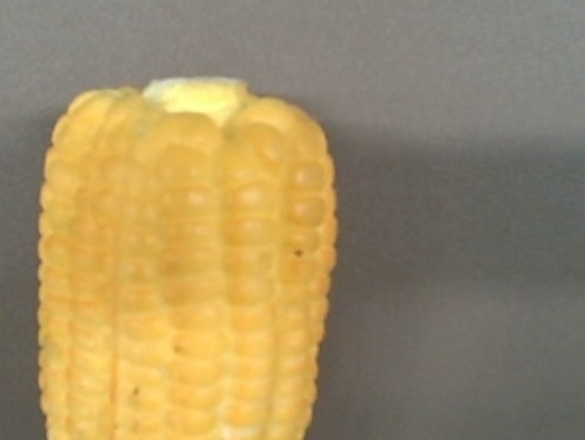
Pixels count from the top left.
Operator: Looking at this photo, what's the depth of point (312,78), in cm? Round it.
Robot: 15 centimetres.
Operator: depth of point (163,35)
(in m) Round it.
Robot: 0.15 metres.
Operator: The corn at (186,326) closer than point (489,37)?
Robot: Yes.
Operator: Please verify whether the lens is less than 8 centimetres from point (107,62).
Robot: No.
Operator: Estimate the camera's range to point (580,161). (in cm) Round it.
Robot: 16 centimetres.
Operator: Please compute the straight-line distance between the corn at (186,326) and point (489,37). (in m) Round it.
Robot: 0.09 metres.
